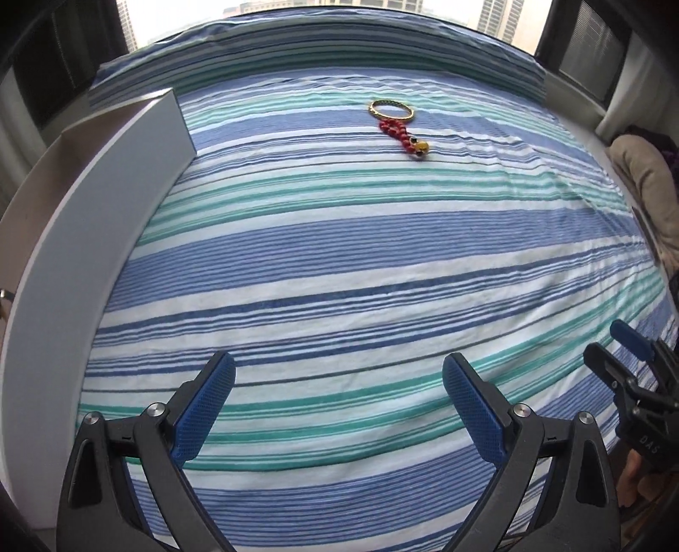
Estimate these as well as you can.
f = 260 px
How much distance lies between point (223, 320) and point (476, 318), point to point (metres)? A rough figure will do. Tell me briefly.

Roughly 0.20 m in a straight line.

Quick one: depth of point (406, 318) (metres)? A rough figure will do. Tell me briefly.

The depth is 0.19 m.

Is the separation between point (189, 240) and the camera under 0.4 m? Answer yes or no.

Yes

